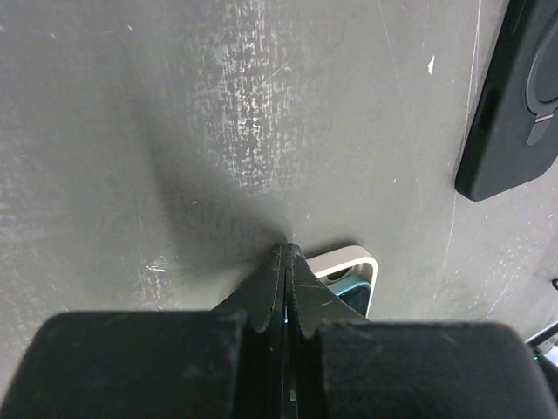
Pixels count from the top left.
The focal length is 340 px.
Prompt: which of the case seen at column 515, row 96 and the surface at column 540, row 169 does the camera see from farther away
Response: The surface at column 540, row 169.

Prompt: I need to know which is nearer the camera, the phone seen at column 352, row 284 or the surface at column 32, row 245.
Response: The surface at column 32, row 245.

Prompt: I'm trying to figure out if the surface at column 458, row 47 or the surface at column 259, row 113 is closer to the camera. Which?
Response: The surface at column 259, row 113.

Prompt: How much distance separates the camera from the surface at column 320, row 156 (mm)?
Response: Around 134 mm.

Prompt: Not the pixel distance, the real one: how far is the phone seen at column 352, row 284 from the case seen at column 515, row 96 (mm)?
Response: Around 114 mm.

